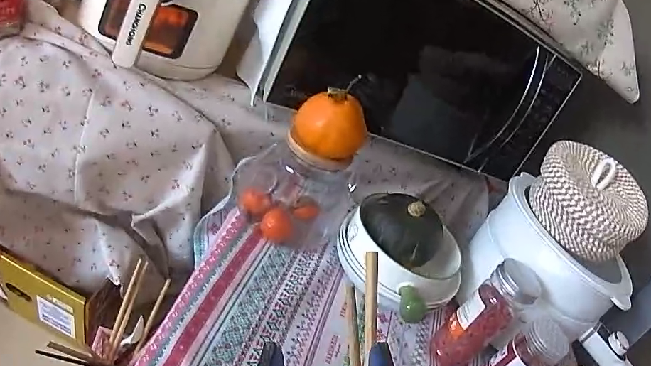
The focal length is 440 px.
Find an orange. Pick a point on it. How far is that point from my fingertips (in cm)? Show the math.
Where the fingertips would meet: pixel (330, 363), depth ≈ 13.1 cm
Orange: pixel (330, 124), depth ≈ 47.1 cm
Forward = object depth − fingertip depth = 47.1 − 13.1 = 34.0 cm
Right of the fingertips ≈ -0.1 cm
Down from the fingertips ≈ -17.3 cm
Total distance = √(forward² + right² + down²) = √(34.0² + (-0.1)² + (-17.3)²) = 38.1 cm
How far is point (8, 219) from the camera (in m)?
0.566
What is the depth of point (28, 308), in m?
0.610
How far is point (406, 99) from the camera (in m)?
0.602
